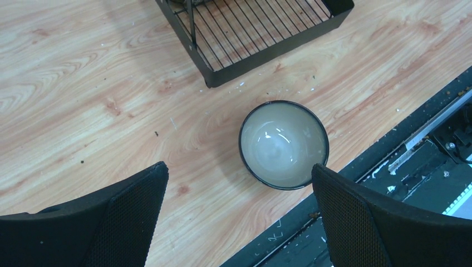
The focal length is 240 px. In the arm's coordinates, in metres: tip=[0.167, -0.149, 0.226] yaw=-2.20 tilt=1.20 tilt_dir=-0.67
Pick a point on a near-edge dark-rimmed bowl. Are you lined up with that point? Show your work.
Near-edge dark-rimmed bowl: at (294, 115)
Where the gripper would land if it went straight down: (223, 194)
Gap right in the image: about 0.094 m
Gap up in the image: about 0.109 m
Image right, in the arm's axes = (cos(yaw), sin(yaw)) = (cos(-2.20), sin(-2.20)) = (-0.589, -0.808)
Image up, in the arm's axes = (-sin(yaw), cos(yaw)) = (0.808, -0.589)
Move = gap right * image right + gap up * image up = 0.094 * (-0.589, -0.808) + 0.109 * (0.808, -0.589) = (0.033, -0.140) m
New position = tip + move = (0.167, -0.149) + (0.033, -0.140) = (0.200, -0.289) m
Length of the move = sqrt(0.033^2 + (-0.140)^2) = 0.144 m
Lined up (within 0.02 m)? 0.144 >= 0.02, so no
